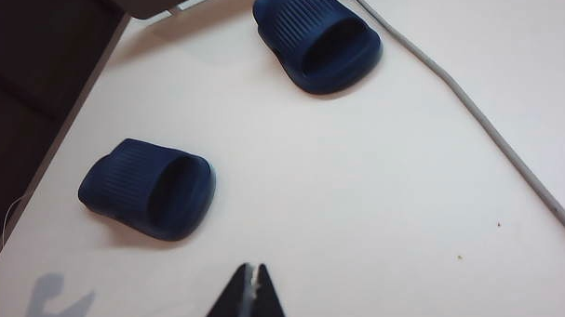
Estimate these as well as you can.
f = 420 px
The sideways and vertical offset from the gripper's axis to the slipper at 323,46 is 37 mm right and 126 mm down.
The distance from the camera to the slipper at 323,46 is 516 mm.
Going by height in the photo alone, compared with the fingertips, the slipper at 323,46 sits higher.
